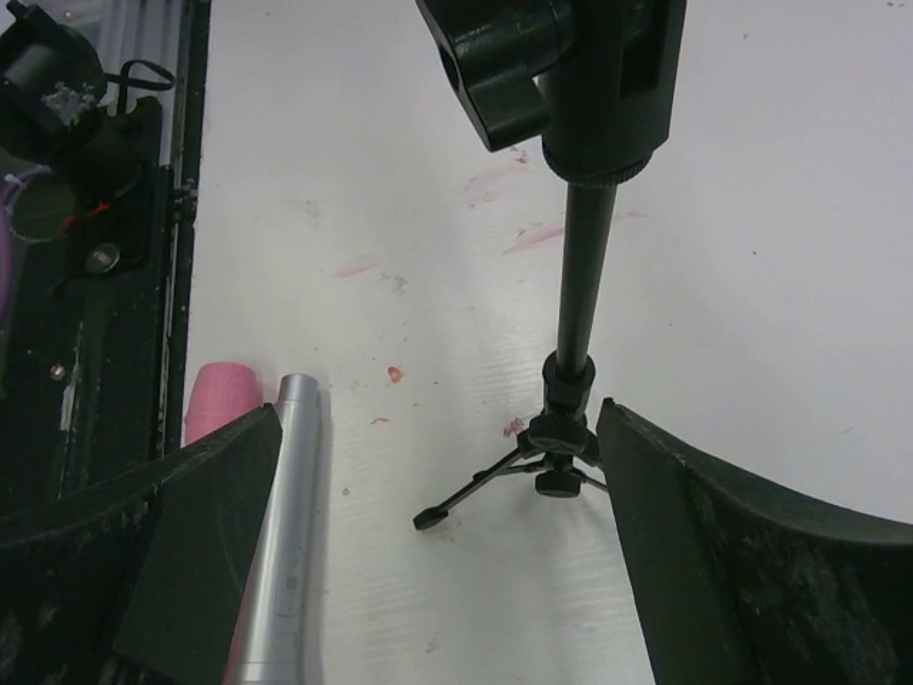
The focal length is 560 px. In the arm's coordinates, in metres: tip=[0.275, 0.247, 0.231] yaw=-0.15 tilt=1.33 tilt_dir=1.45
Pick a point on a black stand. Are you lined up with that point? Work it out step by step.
Black stand: at (604, 57)
Where the gripper would land if it went straight down: (485, 532)
Error right in the picture ~ 0.038 m
Error up in the picture ~ 0.038 m
Picture right, in the arm's axes = (cos(yaw), sin(yaw)) = (cos(-0.15), sin(-0.15)) = (0.989, -0.149)
Picture up, in the arm's axes = (-sin(yaw), cos(yaw)) = (0.149, 0.989)
Move = error right * picture right + error up * picture up = 0.038 * (0.989, -0.149) + 0.038 * (0.149, 0.989) = (0.043, 0.032) m
Goal = tip + move = (0.275, 0.247) + (0.043, 0.032) = (0.318, 0.279) m
Distance to move = sqrt(0.043**2 + 0.032**2) = 0.054 m
Lined up (within 0.02 m)? 0.054 >= 0.02, so no
